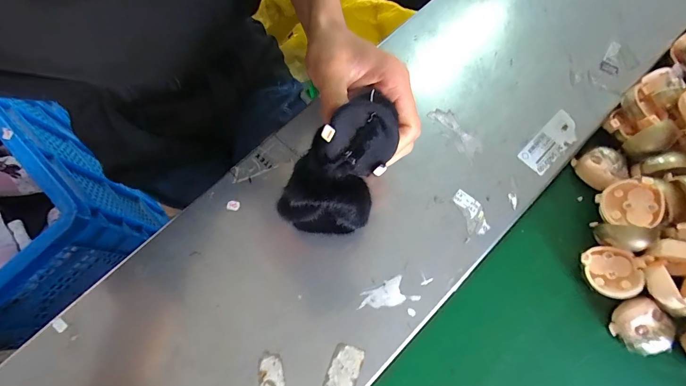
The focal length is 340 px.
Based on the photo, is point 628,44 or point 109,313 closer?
point 628,44

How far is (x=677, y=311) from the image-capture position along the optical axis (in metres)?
0.304

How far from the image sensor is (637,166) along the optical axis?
355 mm

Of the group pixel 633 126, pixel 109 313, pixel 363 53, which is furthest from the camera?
pixel 109 313

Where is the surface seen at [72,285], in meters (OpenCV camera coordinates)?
(-0.498, 0.171, 0.629)

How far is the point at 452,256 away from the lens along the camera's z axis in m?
0.325

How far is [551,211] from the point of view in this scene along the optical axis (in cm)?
36.9

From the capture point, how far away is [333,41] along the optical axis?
26.9 cm

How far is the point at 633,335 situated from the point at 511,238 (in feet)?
0.428

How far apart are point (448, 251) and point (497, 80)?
0.202 m

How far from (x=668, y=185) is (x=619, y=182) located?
40mm

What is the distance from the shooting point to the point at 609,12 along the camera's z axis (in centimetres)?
41.1

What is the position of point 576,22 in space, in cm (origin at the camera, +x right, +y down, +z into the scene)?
(28.0, -20.4, 41.0)

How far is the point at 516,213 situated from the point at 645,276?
125mm

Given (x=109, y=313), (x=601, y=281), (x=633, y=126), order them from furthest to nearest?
(x=109, y=313)
(x=633, y=126)
(x=601, y=281)

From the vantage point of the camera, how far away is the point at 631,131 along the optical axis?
0.361m

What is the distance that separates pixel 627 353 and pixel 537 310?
83 millimetres

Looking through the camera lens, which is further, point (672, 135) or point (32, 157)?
point (32, 157)

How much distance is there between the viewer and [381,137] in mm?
234

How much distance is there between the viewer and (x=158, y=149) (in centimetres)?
44.2

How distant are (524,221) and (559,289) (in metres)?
0.074

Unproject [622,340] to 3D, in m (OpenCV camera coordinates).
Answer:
(0.262, 0.139, 0.320)

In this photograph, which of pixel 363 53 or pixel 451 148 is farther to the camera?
pixel 451 148
